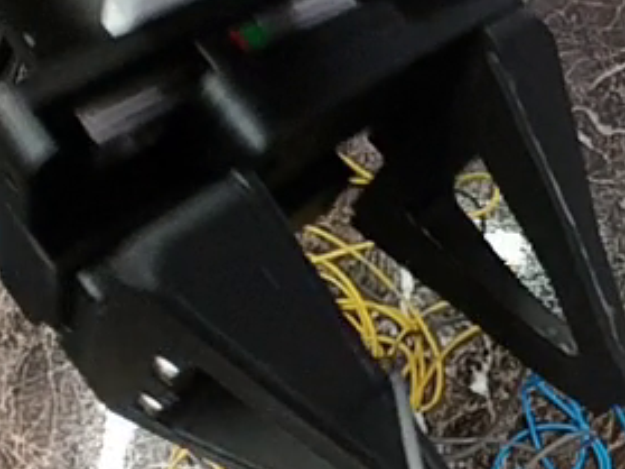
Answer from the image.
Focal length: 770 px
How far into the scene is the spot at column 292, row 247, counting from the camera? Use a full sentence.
From where the picture was taken, the spot at column 292, row 247 is about 11 cm away.
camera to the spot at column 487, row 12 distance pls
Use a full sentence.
The distance between the camera and the spot at column 487, row 12 comes out to 14 cm.
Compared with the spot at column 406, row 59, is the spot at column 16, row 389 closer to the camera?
No
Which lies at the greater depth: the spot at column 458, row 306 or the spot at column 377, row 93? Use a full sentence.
Measured from the camera, the farther of the spot at column 458, row 306 and the spot at column 377, row 93 is the spot at column 458, row 306.
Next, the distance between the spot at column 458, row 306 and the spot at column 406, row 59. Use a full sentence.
The actual distance between the spot at column 458, row 306 and the spot at column 406, row 59 is close to 6 cm.
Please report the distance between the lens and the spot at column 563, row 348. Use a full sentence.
The distance from the camera to the spot at column 563, row 348 is 15 cm.
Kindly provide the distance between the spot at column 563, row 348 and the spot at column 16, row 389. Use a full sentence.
The estimated distance from the spot at column 16, row 389 to the spot at column 563, row 348 is 22 cm.
